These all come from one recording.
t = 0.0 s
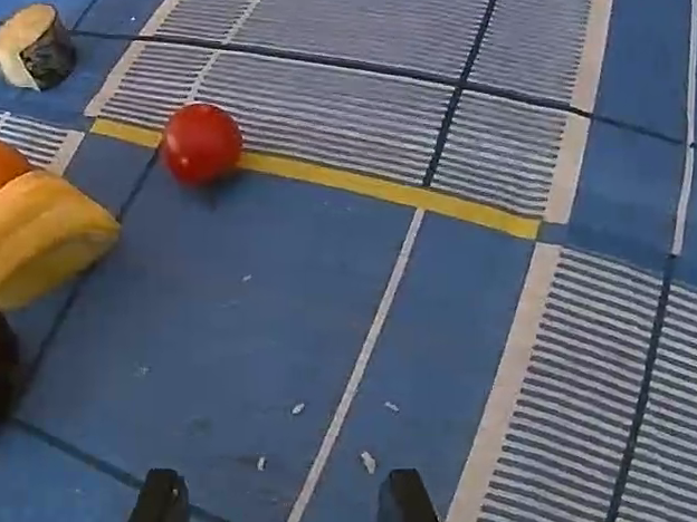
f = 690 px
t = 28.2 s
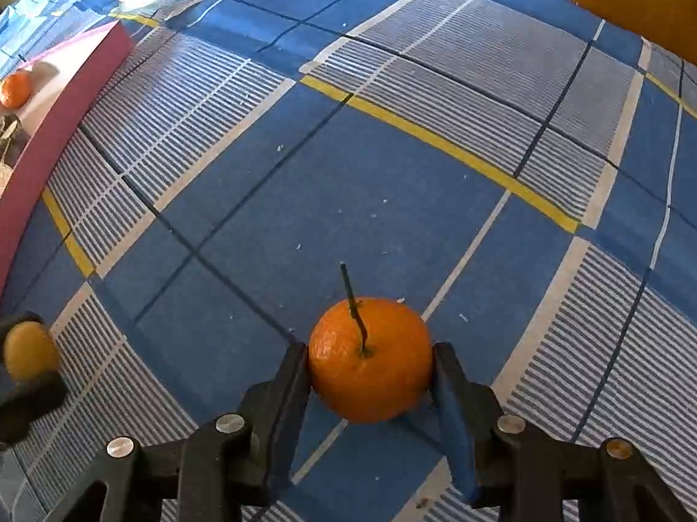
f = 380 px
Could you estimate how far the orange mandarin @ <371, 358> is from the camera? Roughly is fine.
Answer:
10 cm
